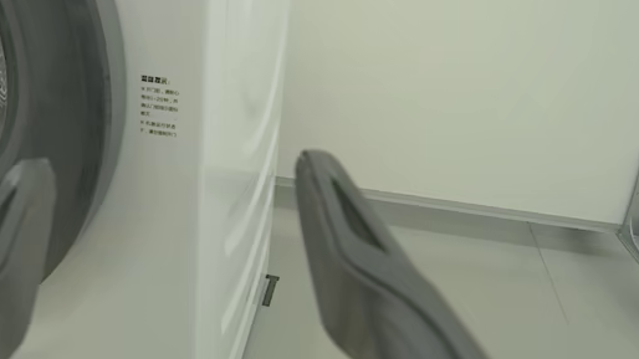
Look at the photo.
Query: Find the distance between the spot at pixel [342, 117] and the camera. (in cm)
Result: Roughly 115.3 cm
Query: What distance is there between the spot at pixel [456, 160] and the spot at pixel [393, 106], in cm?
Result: Roughly 15.3 cm
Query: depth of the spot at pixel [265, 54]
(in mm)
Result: Roughly 605 mm
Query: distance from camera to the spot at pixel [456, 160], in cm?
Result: Roughly 118.9 cm
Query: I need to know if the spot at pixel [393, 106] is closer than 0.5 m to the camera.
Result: No
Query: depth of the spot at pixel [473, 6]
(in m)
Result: Roughly 1.065 m
